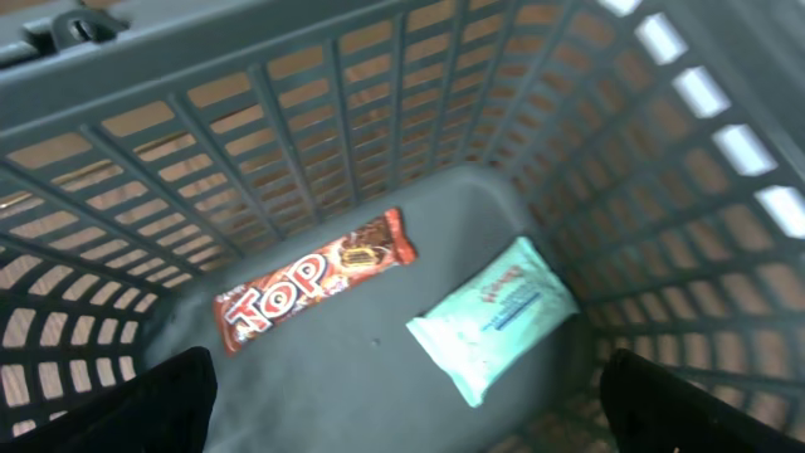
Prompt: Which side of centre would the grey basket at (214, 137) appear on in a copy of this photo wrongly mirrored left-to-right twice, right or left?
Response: left

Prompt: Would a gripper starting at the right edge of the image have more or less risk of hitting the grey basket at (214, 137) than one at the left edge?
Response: less

